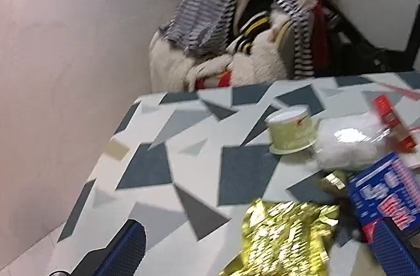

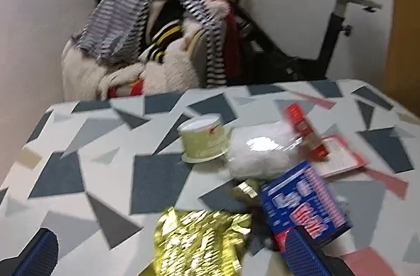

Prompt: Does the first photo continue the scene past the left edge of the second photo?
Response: yes

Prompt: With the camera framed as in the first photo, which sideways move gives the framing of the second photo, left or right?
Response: right

